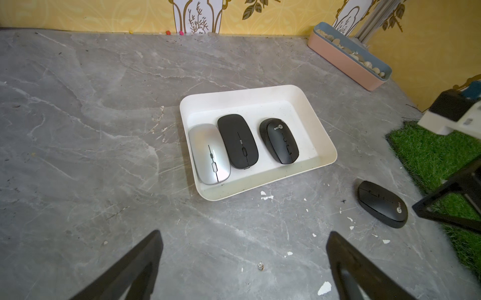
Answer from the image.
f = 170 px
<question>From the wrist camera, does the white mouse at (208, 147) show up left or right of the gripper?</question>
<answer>I'm going with left.</answer>
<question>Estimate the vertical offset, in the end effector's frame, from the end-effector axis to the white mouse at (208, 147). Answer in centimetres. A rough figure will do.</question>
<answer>The gripper should go 4 centimetres down.</answer>
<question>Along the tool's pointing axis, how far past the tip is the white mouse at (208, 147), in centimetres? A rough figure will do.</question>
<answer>I'd say 19 centimetres.</answer>
